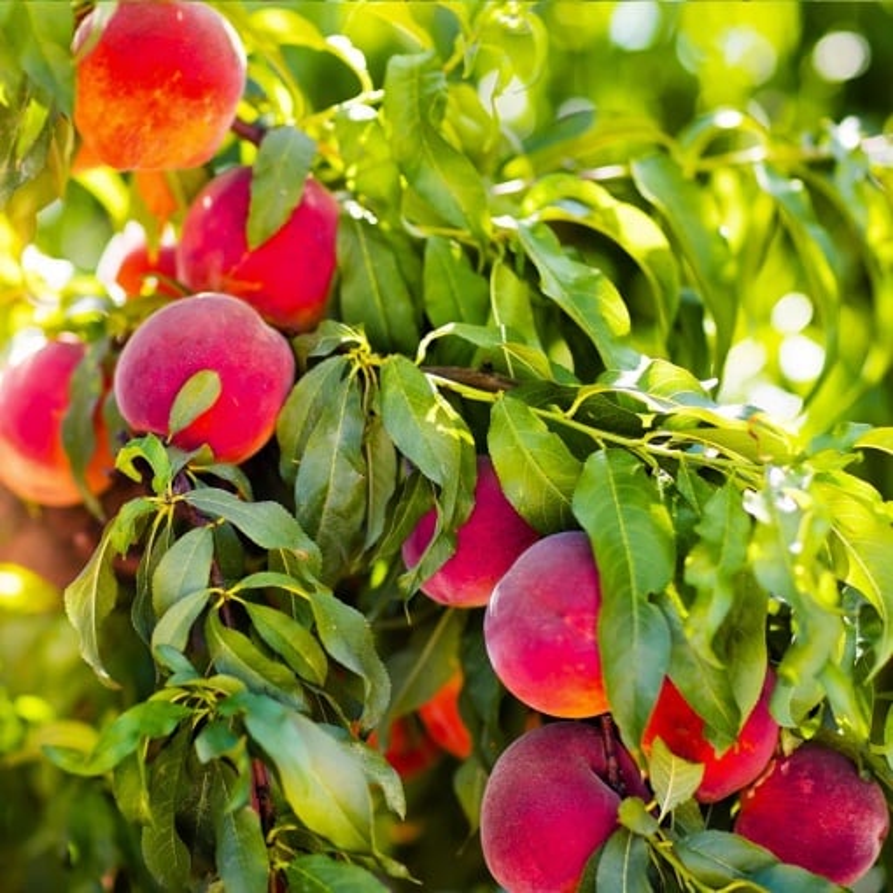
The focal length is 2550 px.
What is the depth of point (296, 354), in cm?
116.0
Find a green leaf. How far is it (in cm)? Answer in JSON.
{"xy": [629, 580], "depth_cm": 96.3}
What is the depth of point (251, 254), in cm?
119.9
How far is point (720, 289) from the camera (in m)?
1.248
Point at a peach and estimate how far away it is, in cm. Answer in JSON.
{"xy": [548, 627], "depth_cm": 100.3}
